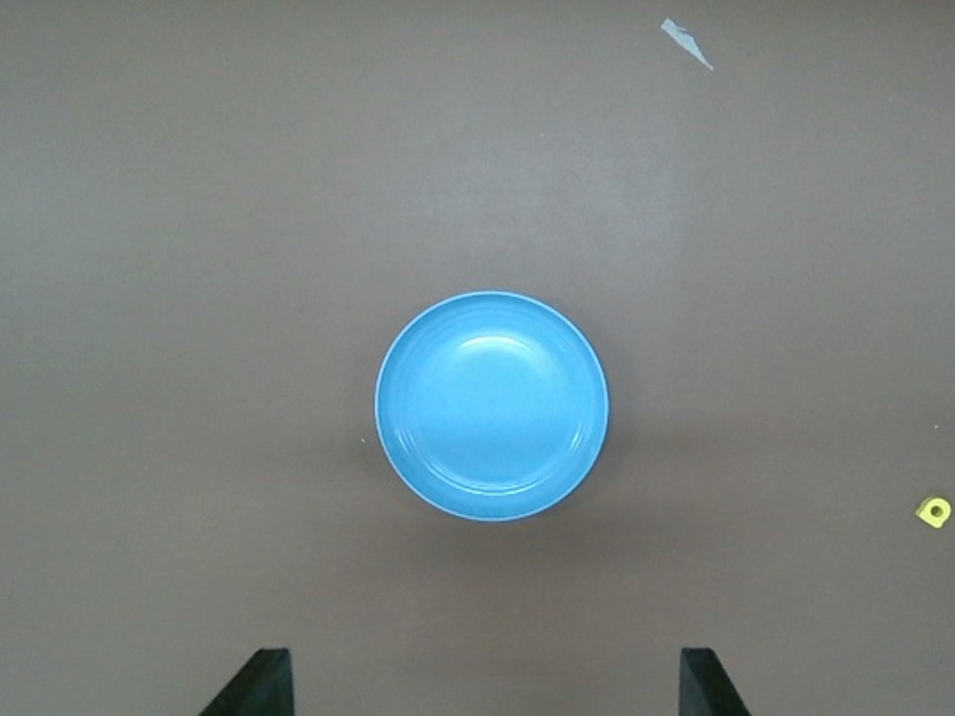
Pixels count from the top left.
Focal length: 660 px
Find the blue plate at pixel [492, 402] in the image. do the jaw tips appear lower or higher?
lower
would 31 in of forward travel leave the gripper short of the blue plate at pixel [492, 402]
no
